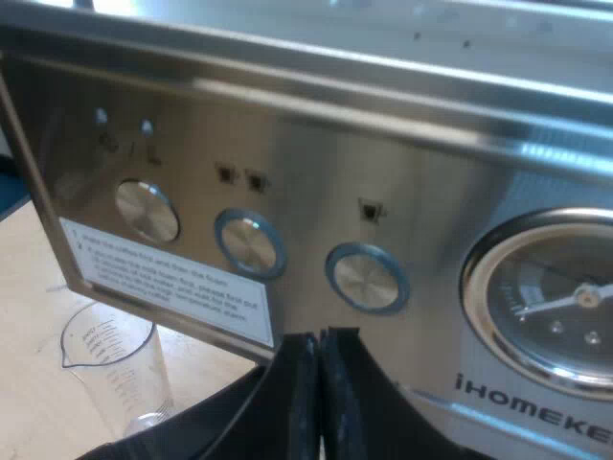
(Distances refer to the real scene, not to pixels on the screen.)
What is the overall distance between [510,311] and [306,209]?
0.154 ft

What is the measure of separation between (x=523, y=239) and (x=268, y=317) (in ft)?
0.239

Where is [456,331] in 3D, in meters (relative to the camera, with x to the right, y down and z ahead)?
(0.031, 0.020, 0.127)

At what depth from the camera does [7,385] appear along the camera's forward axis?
0.440 metres

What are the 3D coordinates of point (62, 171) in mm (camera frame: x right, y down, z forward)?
(-67, -18, 156)

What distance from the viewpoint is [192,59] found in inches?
4.59

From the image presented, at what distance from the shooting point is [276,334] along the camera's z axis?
0.519 ft

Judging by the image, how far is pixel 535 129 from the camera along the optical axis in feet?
0.308

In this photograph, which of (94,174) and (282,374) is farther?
(94,174)

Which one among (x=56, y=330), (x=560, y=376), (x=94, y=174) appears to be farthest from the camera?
(x=56, y=330)

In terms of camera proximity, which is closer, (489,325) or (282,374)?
(282,374)

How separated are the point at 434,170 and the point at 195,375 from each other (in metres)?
0.370

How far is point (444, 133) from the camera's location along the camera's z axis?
0.101 m

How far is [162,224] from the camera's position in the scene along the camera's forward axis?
151 millimetres

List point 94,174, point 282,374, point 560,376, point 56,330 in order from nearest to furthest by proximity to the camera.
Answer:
point 282,374 → point 560,376 → point 94,174 → point 56,330

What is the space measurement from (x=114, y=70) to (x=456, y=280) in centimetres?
8.5

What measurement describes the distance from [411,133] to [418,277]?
3.3 cm

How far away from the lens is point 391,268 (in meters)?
0.125

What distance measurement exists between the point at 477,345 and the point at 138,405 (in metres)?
0.270

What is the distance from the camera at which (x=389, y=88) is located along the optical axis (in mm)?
101

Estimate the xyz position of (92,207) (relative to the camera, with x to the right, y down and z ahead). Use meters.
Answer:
(-0.061, -0.009, 0.161)

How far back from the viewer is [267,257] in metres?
0.141
